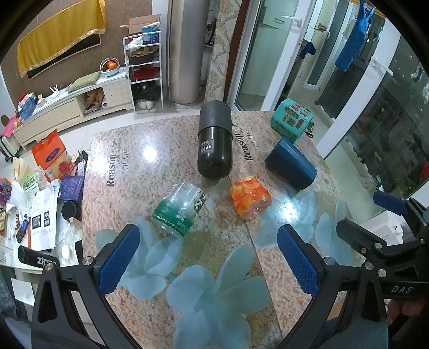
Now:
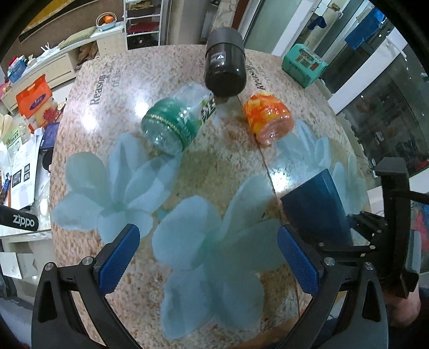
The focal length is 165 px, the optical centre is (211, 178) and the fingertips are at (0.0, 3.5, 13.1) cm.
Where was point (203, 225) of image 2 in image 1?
[201, 284]
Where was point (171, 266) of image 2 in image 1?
[180, 310]
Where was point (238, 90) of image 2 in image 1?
[225, 174]
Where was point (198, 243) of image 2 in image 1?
[198, 296]
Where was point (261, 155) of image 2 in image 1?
[246, 228]
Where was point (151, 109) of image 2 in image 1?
[156, 209]
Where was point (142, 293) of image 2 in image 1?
[159, 328]
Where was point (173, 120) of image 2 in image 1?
[173, 220]
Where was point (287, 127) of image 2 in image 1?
[267, 204]
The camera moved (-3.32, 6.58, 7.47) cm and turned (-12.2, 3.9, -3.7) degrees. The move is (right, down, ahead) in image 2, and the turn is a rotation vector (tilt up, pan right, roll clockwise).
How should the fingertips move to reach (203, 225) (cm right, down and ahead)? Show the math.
In image 1: (201, 284)
Lens distortion: too large to triangulate
Estimated depth ≈ 18.8 cm
Right of the camera ≈ -0.9 cm
Down from the camera ≈ 5.6 cm
From the fingertips = (right, down, depth) - fingertips = (-0.9, 5.6, 18.8) - (0.0, 3.5, 13.1) = (-0.9, 2.1, 5.7) cm
If I closed now, would that point be between the fingertips? no
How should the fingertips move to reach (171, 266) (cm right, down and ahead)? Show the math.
In image 1: (180, 310)
Lens distortion: too large to triangulate
Estimated depth ≈ 16.5 cm
Right of the camera ≈ -4.5 cm
Down from the camera ≈ 10.1 cm
From the fingertips = (right, down, depth) - fingertips = (-4.5, 10.1, 16.5) - (0.0, 3.5, 13.1) = (-4.5, 6.6, 3.4) cm
If I closed now, would that point be between the fingertips? no
